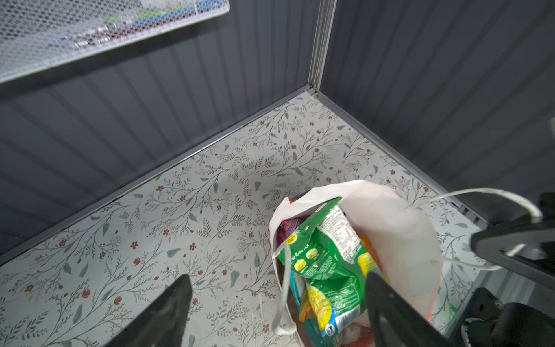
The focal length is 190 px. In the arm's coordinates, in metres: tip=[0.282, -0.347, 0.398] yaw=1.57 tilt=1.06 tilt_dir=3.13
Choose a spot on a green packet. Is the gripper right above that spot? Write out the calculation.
Green packet: at (332, 260)
Going straight down, the gripper lands at: (275, 305)
Error right in the picture ≈ 0.075 m
Error up in the picture ≈ 0.042 m
Picture right, in the arm's axes = (cos(yaw), sin(yaw)) = (cos(1.57), sin(1.57)) = (0.001, 1.000)
Picture up, in the arm's axes = (-sin(yaw), cos(yaw)) = (-1.000, 0.001)
Move = error right · picture right + error up · picture up = 0.075 · (0.001, 1.000) + 0.042 · (-1.000, 0.001) = (-0.042, 0.075) m
Target = tip + move = (0.282, -0.347) + (-0.042, 0.075) = (0.240, -0.272) m
Distance to move = √((-0.042)² + 0.075²) = 0.086 m
Lined up (within 0.02 m)? 0.086 ≥ 0.02, so no
